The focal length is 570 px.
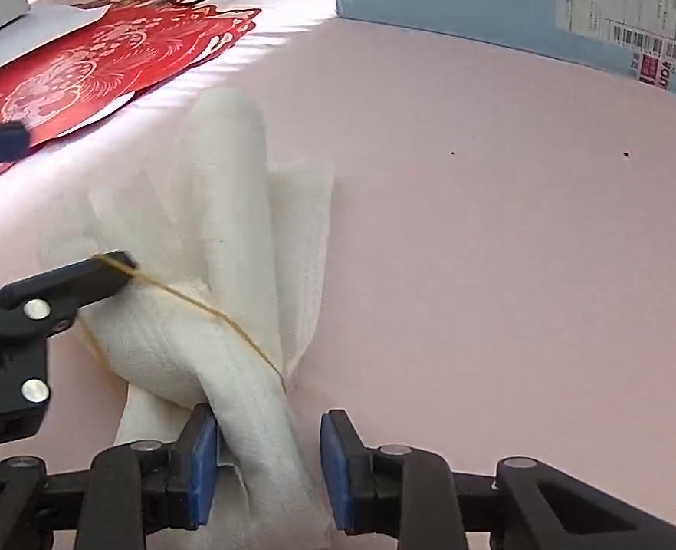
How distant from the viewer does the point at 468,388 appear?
173 mm

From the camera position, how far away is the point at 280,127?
0.302 metres

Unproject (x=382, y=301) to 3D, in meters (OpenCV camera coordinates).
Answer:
(0.016, 0.009, 0.204)

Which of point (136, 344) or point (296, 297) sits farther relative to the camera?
point (296, 297)

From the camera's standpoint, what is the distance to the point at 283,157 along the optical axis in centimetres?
28.0

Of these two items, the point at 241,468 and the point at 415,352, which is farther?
the point at 415,352

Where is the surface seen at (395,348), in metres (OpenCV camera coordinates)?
(0.019, 0.024, 0.188)

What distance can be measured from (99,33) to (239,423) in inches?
19.23

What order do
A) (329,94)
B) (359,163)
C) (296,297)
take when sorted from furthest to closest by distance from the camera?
(329,94)
(359,163)
(296,297)

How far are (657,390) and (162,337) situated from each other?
15.2 cm

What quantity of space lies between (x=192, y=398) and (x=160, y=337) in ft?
0.063

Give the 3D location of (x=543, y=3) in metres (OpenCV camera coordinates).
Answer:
(0.130, -0.167, 0.311)

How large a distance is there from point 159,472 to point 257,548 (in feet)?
0.133

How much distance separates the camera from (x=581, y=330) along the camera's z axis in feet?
0.601

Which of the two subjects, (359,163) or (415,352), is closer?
(415,352)

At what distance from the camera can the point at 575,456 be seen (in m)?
0.152

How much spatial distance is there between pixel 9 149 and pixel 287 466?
0.175 metres

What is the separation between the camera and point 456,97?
0.304 m

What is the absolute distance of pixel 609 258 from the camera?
0.672 feet

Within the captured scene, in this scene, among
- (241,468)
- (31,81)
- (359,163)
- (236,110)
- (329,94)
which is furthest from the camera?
(31,81)

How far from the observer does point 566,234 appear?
0.714 feet

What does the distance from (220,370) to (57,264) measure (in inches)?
3.20

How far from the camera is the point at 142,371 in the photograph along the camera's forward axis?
147 millimetres
